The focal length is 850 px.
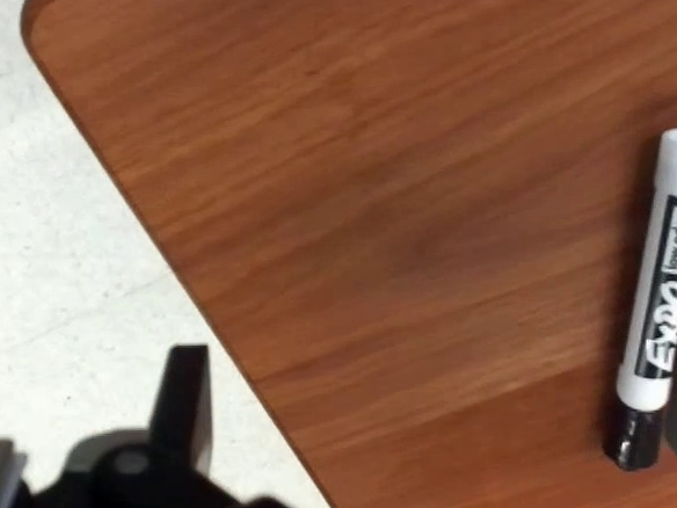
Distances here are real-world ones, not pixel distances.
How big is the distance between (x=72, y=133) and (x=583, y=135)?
905 millimetres

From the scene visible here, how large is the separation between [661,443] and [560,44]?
15.6 cm

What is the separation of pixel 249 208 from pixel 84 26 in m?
0.076

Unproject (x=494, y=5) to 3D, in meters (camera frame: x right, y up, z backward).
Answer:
(0.044, 0.071, -0.248)

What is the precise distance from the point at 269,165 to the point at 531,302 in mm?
100

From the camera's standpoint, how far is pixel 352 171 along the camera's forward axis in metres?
0.272

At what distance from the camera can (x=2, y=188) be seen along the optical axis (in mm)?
1104

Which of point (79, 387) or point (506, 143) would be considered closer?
point (506, 143)

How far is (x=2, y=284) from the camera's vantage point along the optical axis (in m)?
1.169

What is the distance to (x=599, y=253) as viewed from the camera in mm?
283

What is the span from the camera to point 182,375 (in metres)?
0.141

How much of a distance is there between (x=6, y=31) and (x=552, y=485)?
0.909 meters

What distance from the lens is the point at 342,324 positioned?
29.8cm

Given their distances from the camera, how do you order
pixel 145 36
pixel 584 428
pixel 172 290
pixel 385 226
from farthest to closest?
pixel 172 290 → pixel 584 428 → pixel 385 226 → pixel 145 36

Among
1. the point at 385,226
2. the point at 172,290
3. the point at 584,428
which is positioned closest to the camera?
the point at 385,226

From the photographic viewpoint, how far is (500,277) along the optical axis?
288 mm

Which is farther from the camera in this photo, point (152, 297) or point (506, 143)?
point (152, 297)

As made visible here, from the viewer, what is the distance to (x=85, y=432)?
1281 mm

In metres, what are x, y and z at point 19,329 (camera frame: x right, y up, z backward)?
(-0.460, -0.110, -1.202)

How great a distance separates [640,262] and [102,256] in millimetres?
954

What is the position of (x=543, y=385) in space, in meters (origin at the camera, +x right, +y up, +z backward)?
(0.073, -0.047, -0.308)

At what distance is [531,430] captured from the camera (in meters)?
0.317

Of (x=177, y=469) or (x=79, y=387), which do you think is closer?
(x=177, y=469)
